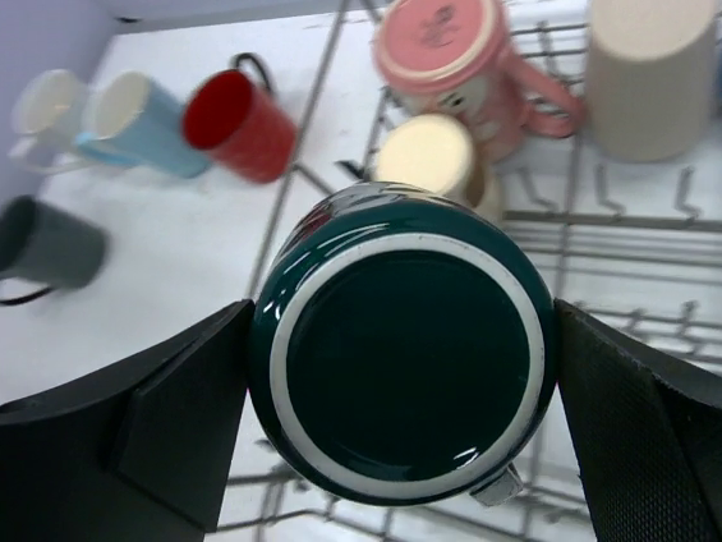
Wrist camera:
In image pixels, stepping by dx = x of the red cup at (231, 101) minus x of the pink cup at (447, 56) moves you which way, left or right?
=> left
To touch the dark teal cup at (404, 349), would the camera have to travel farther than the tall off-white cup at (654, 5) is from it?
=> no
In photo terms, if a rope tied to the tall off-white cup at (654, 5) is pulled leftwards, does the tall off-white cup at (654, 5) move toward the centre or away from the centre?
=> toward the centre
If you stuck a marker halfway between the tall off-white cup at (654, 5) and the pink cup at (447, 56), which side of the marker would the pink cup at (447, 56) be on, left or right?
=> left
